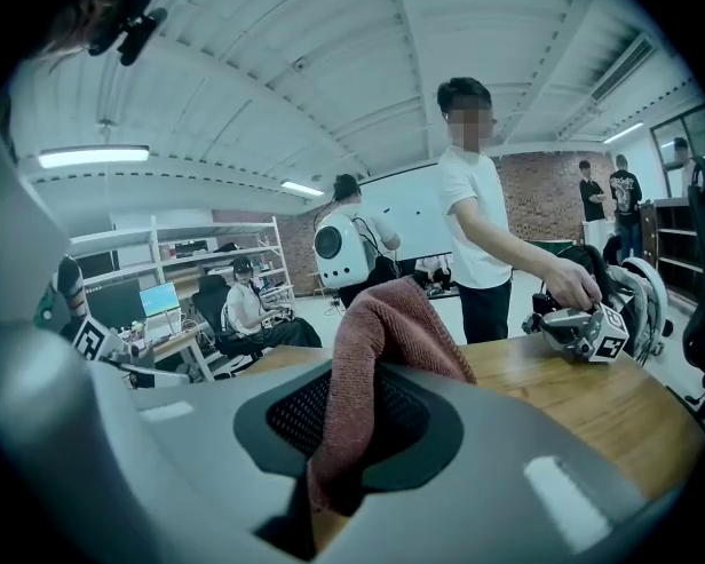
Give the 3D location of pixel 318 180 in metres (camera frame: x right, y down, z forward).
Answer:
(-0.643, -1.925, 2.931)

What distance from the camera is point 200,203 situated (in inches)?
97.80

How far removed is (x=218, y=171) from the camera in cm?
218.7

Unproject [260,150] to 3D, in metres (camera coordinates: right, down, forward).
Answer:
(-1.483, -2.089, 2.138)

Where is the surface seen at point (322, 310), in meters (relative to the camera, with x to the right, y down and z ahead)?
(-0.620, 0.588, 3.485)

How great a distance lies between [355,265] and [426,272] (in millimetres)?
2512

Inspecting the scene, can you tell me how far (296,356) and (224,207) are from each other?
12.852 ft

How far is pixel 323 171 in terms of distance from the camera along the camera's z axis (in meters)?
3.394

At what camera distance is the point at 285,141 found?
6.905 feet

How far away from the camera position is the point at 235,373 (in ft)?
4.840

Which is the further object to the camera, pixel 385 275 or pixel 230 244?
pixel 230 244

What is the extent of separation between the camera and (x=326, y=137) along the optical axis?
6.932 ft

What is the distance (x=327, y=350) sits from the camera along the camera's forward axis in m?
0.533

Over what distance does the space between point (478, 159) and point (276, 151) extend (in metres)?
3.020

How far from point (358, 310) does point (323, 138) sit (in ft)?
9.609

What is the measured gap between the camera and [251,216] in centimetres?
394.7

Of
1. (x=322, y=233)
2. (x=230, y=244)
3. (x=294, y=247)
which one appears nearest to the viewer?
(x=322, y=233)

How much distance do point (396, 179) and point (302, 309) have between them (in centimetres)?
328.2

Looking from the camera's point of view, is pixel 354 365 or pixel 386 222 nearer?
pixel 354 365

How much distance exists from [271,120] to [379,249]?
89.90 inches

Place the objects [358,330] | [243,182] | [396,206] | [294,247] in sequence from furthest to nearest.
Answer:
[294,247] > [243,182] > [396,206] > [358,330]

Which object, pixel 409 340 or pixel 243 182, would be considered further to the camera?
pixel 243 182

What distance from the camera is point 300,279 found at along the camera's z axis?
5222 mm
